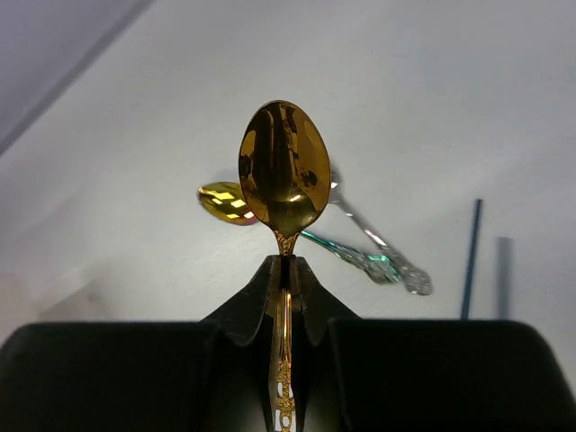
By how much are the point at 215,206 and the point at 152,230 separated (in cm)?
11.1

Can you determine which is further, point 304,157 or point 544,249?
point 544,249

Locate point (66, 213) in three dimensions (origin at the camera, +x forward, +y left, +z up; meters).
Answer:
(0.471, 0.293, 0.001)

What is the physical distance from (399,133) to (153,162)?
279 mm

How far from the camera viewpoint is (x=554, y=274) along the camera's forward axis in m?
0.272

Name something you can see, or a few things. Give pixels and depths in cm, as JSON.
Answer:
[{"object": "gold spoon", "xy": [281, 167], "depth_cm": 12.5}]

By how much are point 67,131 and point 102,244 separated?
0.168 meters

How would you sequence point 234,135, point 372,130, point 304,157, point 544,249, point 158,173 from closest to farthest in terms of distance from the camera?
point 304,157 < point 544,249 < point 372,130 < point 234,135 < point 158,173

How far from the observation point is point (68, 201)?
0.471m

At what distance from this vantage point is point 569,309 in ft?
0.877

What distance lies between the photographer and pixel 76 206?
464 millimetres

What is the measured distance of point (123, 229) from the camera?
0.432 meters

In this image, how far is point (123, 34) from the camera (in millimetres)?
452

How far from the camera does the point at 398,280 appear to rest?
1.029ft

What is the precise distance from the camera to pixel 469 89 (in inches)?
11.85

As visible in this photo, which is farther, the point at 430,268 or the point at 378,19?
the point at 378,19

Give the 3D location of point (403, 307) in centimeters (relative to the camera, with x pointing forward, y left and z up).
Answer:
(31.1, -10.4, -8.2)

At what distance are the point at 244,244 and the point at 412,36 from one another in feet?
0.839
